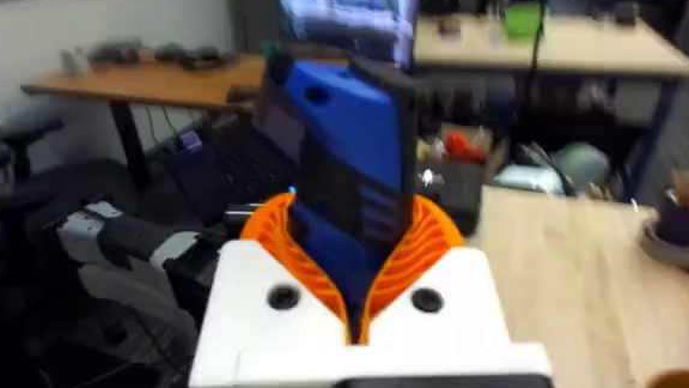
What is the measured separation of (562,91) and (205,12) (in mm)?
2400

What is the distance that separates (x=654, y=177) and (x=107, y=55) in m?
3.066

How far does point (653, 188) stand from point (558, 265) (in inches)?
81.87

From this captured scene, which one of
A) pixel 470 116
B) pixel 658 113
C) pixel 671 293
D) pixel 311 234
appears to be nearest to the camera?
pixel 311 234

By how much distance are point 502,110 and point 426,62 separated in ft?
2.948

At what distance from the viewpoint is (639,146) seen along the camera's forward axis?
199.6cm

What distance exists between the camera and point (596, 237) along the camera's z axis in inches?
31.08

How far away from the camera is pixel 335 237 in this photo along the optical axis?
0.532 ft

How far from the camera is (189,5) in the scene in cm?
290.7

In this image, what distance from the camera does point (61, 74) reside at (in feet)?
7.025

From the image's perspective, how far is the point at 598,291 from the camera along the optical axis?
67.9 centimetres

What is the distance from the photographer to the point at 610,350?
590mm

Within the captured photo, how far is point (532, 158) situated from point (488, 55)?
120.0 centimetres

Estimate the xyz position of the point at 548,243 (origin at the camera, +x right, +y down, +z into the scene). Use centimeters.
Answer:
(36.3, 8.8, 78.4)

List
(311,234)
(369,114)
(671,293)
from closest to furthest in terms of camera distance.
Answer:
(369,114)
(311,234)
(671,293)

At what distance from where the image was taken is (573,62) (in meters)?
1.987

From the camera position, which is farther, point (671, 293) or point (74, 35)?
point (74, 35)

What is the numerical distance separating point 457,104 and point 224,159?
2.147 metres

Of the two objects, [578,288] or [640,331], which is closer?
[640,331]

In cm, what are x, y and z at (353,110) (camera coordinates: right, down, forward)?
(0.3, -2.7, 14.1)

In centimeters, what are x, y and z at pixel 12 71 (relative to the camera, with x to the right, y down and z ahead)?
(-151.2, -56.0, 196.3)

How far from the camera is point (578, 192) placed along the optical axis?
3.538ft

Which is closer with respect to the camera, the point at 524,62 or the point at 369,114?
the point at 369,114
